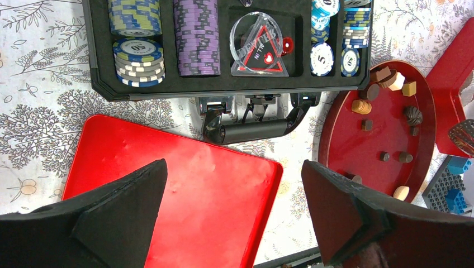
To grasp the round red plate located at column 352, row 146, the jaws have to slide right.
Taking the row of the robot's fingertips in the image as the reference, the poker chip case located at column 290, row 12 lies above it.
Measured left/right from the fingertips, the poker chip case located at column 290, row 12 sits 2.3 inches to the right.
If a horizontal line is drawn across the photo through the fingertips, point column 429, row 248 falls below it.
